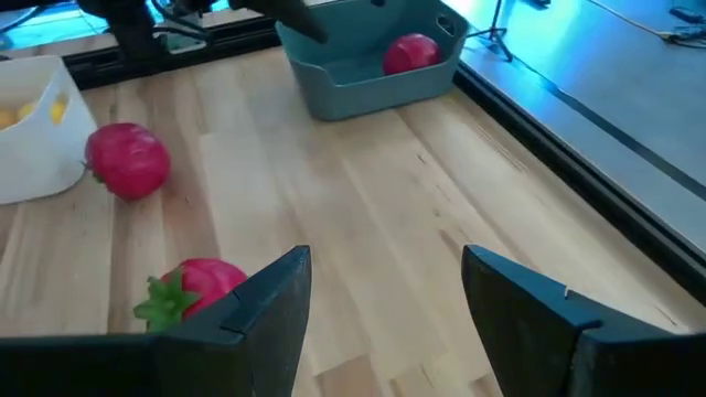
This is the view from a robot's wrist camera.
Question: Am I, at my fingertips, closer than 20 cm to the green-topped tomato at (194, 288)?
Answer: yes

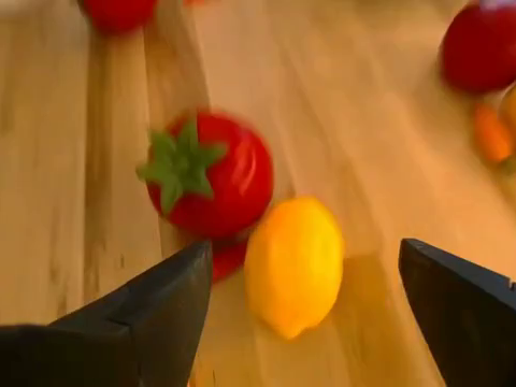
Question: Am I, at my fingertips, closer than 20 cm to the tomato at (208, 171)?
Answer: yes

